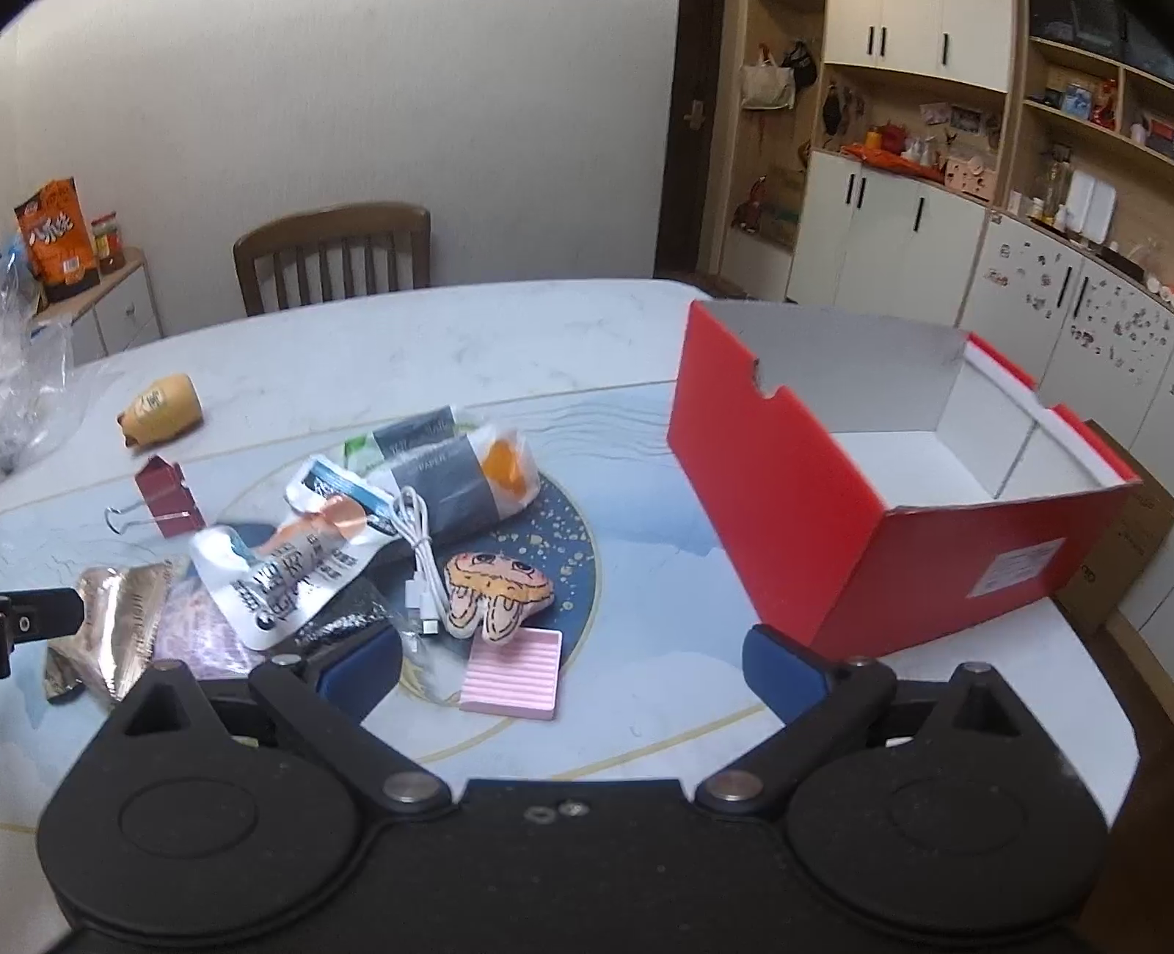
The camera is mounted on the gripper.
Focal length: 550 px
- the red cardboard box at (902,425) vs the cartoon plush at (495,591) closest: The cartoon plush.
